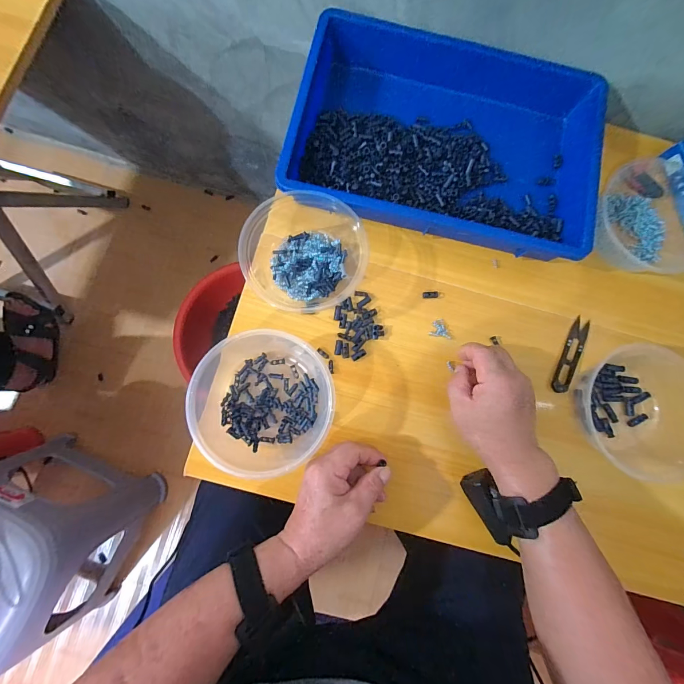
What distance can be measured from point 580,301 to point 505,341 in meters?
0.108

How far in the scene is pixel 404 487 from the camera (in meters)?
0.397

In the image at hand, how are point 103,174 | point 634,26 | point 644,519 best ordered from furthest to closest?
point 103,174 → point 644,519 → point 634,26

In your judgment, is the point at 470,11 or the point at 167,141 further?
the point at 167,141

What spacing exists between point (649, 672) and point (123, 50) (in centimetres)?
102.9

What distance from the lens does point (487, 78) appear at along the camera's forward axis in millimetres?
425

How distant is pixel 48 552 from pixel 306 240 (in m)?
0.684

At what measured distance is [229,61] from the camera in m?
0.537

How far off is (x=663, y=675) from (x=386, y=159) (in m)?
0.536

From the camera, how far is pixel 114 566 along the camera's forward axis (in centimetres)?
79.3

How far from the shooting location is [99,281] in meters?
0.939

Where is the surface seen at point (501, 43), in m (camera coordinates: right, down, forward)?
(0.199, -0.369, 0.398)

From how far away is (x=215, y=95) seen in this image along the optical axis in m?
0.614

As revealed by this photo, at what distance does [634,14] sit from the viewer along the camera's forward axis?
34.0 cm

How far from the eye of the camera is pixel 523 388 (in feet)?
1.067

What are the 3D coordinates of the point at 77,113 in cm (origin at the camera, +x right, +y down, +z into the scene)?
(-63.6, -55.4, 81.2)

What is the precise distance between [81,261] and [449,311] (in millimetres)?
1028

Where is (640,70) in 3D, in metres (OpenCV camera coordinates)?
(0.361, -0.328, 0.386)

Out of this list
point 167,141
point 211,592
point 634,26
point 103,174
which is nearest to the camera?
point 211,592

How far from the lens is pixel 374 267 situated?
1.381 feet

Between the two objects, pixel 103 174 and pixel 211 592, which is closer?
pixel 211 592

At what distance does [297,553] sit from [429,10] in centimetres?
60.9

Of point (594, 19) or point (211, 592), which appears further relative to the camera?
point (594, 19)
